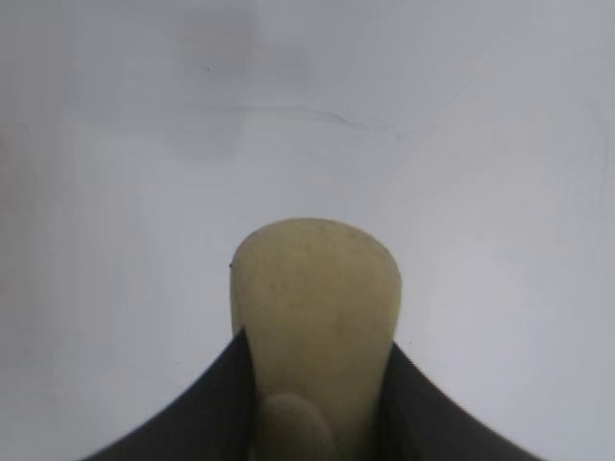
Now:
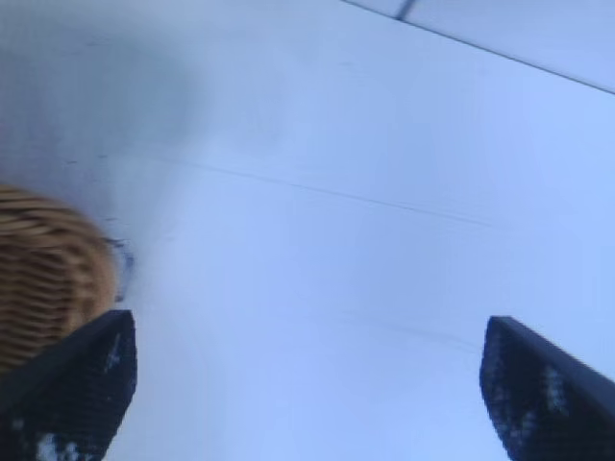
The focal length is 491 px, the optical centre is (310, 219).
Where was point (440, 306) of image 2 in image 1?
[267, 81]
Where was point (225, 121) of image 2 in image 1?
out of view
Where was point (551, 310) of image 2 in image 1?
[386, 61]
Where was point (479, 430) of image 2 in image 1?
[331, 199]
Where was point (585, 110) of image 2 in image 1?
out of view
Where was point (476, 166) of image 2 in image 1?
out of view
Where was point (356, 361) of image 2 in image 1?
[193, 153]
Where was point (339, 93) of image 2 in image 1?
out of view
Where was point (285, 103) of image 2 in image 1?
out of view
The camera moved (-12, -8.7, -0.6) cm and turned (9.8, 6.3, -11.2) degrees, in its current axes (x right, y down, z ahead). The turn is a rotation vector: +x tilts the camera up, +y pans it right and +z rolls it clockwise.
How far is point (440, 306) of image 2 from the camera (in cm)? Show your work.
Match in image 1: (267, 81)
Lens distortion: small
With the camera's turn undone = (267, 81) rotated by (-9.8, -6.3, 11.2) degrees = (234, 156)
Disparity in x = 234 - 440 = -206 px
Pixels from centre = 234 - 310 = -76 px
Depth = (focal length * move right - pixels from centre * move ahead) / disparity = (491 * (-12) - (-76) * (-0.6)) / (-206) = (-5892 - 45.6) / (-206) = -5937.6 / (-206) = 28.8 cm
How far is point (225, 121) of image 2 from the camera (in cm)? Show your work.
Match in image 1: out of view, so can't triangulate
Depth by eye ≈ 28.0 cm
